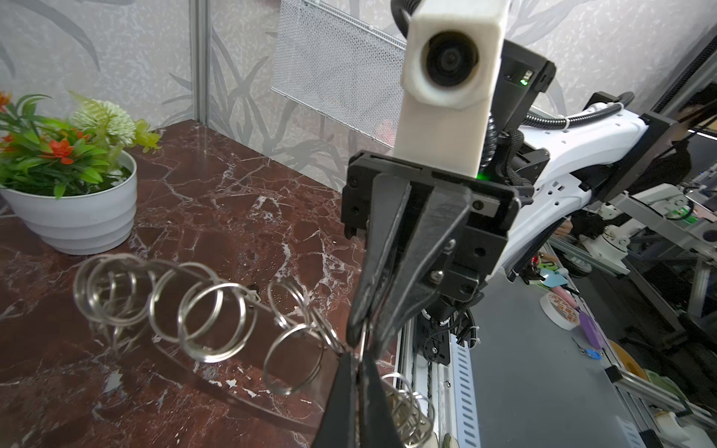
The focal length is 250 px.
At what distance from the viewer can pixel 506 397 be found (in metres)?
0.451

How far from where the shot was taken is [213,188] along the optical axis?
22.14 inches

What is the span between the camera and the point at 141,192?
484 millimetres

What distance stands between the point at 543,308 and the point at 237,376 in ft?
2.472

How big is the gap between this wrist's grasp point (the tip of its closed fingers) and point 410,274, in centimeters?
4.0

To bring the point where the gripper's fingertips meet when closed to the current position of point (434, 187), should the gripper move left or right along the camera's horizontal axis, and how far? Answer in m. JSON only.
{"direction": "right", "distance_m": 0.041}

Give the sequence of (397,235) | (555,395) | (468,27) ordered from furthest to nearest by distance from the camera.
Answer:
1. (555,395)
2. (397,235)
3. (468,27)

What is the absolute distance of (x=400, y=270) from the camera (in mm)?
107

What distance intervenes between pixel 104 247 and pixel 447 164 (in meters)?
0.489

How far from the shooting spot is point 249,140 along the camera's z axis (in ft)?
2.603

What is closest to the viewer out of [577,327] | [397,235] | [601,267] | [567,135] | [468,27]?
[468,27]

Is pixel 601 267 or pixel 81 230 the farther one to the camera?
pixel 601 267

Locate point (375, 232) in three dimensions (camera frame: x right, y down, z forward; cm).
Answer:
(0.9, 0.4, 11.9)

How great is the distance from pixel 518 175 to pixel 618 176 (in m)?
0.228

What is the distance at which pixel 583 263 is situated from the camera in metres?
1.240

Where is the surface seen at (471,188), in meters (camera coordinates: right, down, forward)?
(0.066, -0.019, 0.146)

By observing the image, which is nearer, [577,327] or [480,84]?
[480,84]

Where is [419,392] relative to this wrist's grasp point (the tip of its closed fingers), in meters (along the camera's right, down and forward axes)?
(0.100, 0.204, 0.310)

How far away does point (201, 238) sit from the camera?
1.508 feet

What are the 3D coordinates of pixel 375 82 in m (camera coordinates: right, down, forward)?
(0.043, -0.313, 0.601)

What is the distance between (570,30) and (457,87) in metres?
0.631

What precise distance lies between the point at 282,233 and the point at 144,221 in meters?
0.238

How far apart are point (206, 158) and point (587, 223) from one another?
1.478m

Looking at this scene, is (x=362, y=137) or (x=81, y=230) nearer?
(x=81, y=230)

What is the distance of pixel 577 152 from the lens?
278 millimetres

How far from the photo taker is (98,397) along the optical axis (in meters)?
0.271

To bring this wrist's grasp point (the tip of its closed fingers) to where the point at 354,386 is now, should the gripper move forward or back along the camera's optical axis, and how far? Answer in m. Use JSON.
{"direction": "back", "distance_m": 0.019}
